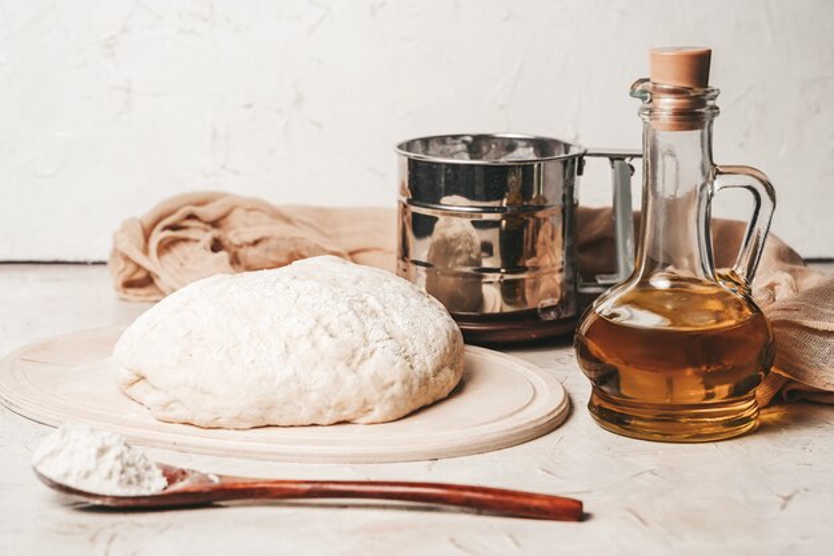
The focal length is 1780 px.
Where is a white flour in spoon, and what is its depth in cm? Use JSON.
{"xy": [96, 463], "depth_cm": 79.0}
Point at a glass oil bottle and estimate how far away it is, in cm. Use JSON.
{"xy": [674, 286], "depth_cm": 87.9}
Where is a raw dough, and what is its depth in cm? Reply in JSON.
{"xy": [292, 350], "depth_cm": 88.0}
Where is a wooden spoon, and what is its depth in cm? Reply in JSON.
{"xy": [315, 488], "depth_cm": 79.1}
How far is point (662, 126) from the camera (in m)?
0.86
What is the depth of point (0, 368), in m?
0.96
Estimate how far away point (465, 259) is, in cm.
101.5
